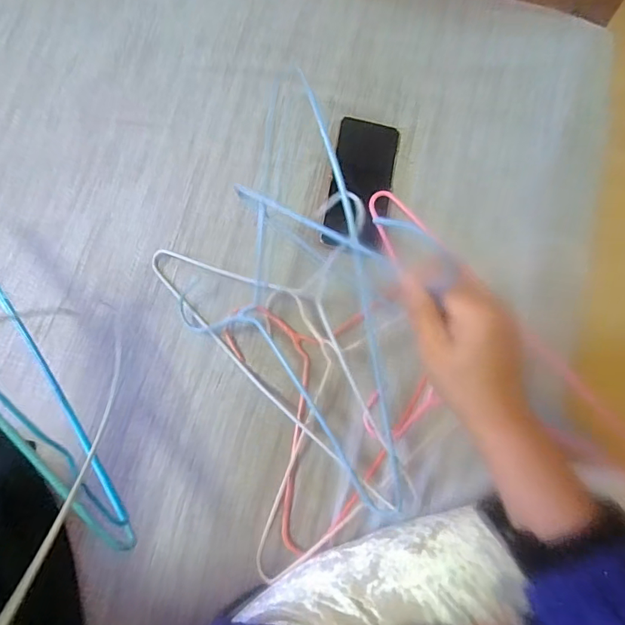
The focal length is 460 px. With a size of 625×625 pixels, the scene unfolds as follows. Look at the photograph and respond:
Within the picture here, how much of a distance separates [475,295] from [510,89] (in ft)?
1.38

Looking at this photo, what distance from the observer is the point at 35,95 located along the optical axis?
0.59 meters

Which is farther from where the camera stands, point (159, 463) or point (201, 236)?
point (201, 236)

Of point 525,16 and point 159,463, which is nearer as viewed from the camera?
point 159,463

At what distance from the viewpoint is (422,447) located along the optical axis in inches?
19.47

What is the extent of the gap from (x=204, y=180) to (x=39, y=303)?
237mm

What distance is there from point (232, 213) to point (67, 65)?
0.30m

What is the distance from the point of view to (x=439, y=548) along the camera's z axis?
394 millimetres

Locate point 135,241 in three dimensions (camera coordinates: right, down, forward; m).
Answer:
(-0.208, -0.084, 0.545)

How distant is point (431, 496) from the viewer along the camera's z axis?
1.590 ft

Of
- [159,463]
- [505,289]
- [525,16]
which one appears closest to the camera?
[159,463]

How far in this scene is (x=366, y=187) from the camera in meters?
0.54

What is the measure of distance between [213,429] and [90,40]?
0.52m

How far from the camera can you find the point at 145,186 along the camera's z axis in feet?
1.83

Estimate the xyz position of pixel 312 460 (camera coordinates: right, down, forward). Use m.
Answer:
(0.000, 0.158, 0.493)

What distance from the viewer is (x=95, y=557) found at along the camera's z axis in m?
0.45

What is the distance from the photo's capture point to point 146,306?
526 millimetres

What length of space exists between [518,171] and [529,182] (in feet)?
0.07

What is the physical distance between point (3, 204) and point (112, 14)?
0.29 meters

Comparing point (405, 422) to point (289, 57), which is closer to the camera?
point (405, 422)

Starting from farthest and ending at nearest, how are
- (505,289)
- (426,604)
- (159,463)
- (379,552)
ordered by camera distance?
(505,289), (159,463), (379,552), (426,604)

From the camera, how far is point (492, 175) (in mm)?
573

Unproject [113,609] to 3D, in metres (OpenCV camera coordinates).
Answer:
(-0.190, 0.284, 0.442)
